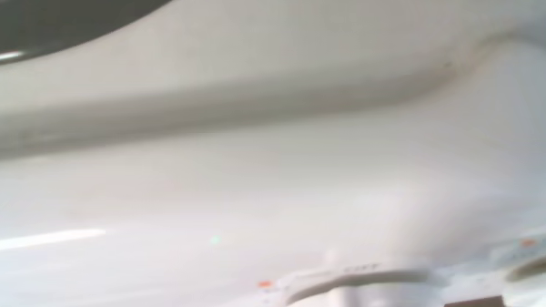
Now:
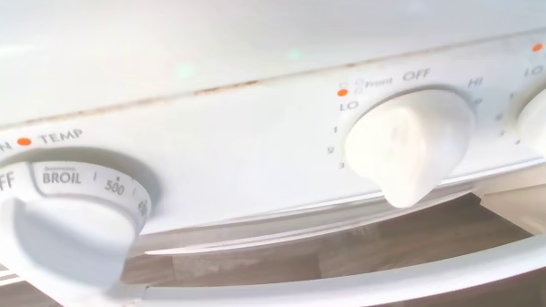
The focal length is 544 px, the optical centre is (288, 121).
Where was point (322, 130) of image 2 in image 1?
[250, 302]
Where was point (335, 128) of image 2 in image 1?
[266, 300]
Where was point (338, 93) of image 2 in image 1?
[260, 284]
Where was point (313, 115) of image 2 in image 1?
[233, 296]
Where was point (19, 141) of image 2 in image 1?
out of view
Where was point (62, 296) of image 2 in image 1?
out of view
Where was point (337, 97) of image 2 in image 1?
[260, 286]
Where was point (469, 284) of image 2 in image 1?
out of view
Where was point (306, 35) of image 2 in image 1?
[198, 257]
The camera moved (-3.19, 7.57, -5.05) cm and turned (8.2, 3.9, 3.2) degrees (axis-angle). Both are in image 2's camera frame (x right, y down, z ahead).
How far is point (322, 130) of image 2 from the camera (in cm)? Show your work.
In image 1: (250, 302)
Lens distortion: small
Corrected for the turn = (250, 302) rotated by (-8.2, -3.9, -3.2) degrees = (222, 398)
Parallax in y = 398 - 130 = 268 px
Pixels from centre = 398 - 121 = 277 px
Depth = (focal length * move down - pixels from centre * move ahead) / parallax = (544 * 7.57 - 277 * (-5.05)) / 268 = (4118.08 - (-1398.85)) / 268 = 5516.93 / 268 = 20.6 cm
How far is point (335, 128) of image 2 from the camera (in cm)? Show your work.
In image 1: (266, 300)
Lens distortion: small
Corrected for the turn = (266, 300) rotated by (-8.2, -3.9, -3.2) degrees = (239, 394)
Parallax in y = 394 - 128 = 266 px
Pixels from centre = 394 - 121 = 273 px
Depth = (focal length * move down - pixels from centre * move ahead) / parallax = (544 * 7.57 - 273 * (-5.05)) / 266 = (4118.08 - (-1378.65)) / 266 = 5496.73 / 266 = 20.7 cm
